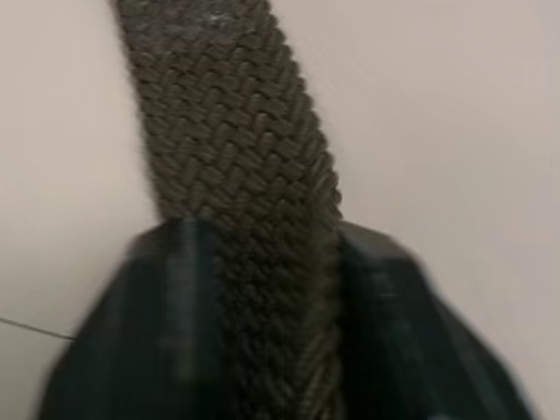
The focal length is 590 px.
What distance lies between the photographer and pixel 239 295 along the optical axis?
0.273 ft

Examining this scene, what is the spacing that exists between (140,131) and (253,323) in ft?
0.15

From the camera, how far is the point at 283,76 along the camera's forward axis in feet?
0.35

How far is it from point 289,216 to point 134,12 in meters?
0.06

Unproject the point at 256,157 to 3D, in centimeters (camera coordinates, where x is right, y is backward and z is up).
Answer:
(-0.4, -9.7, 0.9)

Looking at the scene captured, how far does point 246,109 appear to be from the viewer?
0.10m

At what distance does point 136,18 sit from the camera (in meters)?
0.11

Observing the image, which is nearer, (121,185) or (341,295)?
(341,295)

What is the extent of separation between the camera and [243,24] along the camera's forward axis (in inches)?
4.43

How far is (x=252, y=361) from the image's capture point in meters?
0.08

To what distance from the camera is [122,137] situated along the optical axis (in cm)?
10.8

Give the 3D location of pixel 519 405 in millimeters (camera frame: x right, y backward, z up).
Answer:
(25, -63, -21)

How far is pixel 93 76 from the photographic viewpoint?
114 mm

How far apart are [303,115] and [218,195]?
0.071ft

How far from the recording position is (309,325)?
76 mm

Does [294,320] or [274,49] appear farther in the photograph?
[274,49]

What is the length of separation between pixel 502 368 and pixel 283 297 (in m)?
0.03

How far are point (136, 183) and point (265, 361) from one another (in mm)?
44

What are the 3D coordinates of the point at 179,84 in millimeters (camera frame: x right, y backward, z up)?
(-19, -107, 23)

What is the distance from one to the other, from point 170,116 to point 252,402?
0.05 m
